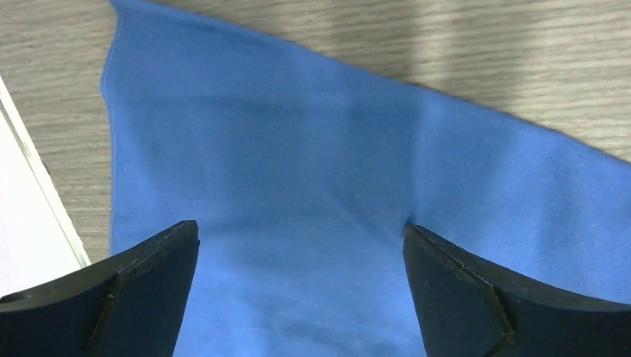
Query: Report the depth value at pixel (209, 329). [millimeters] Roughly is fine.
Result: ~212 millimetres
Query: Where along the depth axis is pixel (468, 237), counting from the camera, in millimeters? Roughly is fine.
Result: ~147 millimetres
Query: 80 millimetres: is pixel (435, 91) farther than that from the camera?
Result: Yes
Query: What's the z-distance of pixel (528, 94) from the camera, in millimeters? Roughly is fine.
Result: ~120 millimetres
